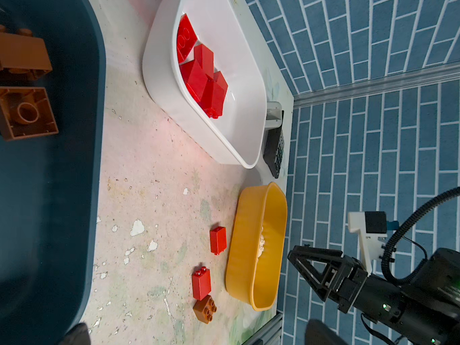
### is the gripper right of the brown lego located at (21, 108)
Yes.

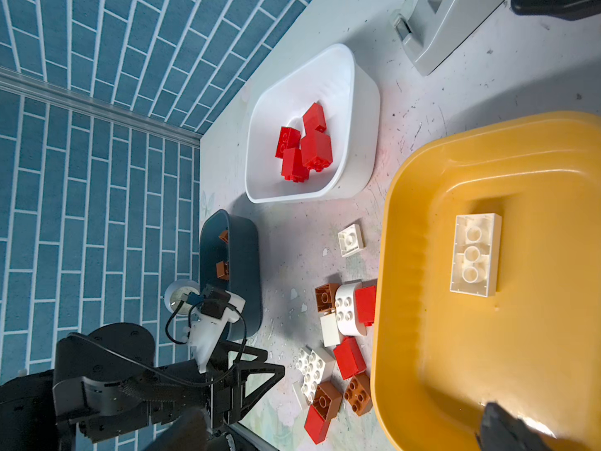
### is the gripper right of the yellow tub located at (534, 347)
No.

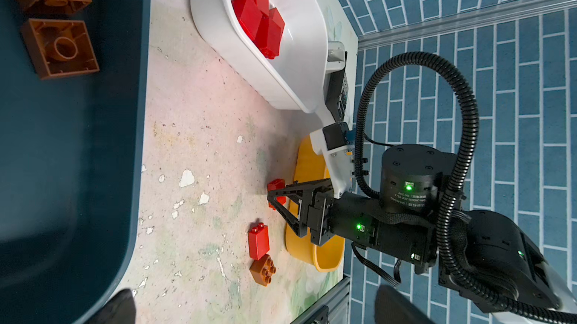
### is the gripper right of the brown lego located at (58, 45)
Yes.

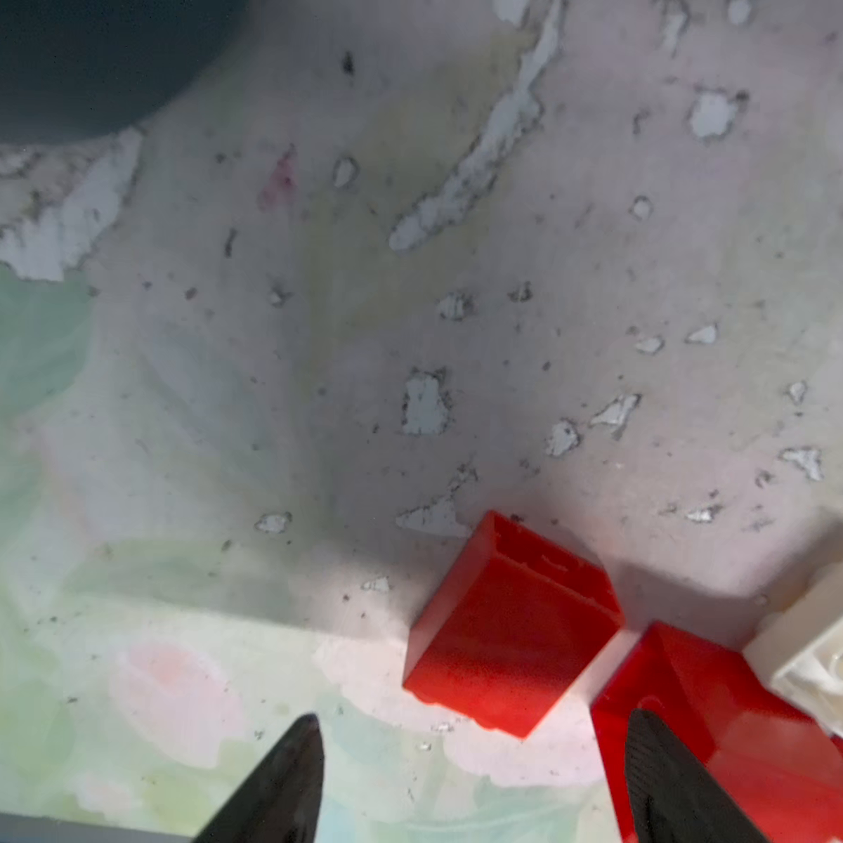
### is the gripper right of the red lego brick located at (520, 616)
No.

